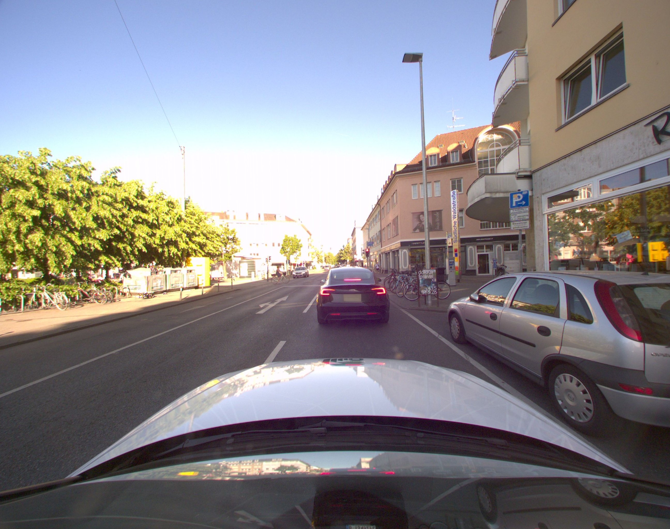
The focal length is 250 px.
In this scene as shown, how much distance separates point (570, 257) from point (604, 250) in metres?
0.83

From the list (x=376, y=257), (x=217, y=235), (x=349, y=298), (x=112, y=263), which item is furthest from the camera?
(x=376, y=257)

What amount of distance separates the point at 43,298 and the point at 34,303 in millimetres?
386

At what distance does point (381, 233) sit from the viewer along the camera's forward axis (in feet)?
130

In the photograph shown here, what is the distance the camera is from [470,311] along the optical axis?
414 centimetres

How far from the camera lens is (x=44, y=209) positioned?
33.9ft

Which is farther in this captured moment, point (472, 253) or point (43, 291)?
point (472, 253)

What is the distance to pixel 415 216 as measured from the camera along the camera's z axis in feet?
87.5

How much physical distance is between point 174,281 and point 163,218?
4111 mm

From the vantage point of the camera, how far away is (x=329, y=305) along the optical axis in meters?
5.85

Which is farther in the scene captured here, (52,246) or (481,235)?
(481,235)

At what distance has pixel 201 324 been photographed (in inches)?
274

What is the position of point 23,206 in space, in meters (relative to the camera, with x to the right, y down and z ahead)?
(-12.42, -2.21, 9.86)

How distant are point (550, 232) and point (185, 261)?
22.1 m

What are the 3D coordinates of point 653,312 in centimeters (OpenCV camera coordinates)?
(276, 43, 220)

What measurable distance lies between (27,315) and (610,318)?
15573mm

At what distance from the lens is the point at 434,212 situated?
2606cm

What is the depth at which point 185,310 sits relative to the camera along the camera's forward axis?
984cm

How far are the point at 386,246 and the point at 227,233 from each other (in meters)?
21.8

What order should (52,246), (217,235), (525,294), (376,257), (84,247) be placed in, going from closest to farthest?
1. (525,294)
2. (52,246)
3. (84,247)
4. (217,235)
5. (376,257)

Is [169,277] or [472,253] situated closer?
[169,277]

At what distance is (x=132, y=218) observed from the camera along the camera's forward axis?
558 inches

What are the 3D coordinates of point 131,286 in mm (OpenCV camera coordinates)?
(-11775, 1320, 14206)
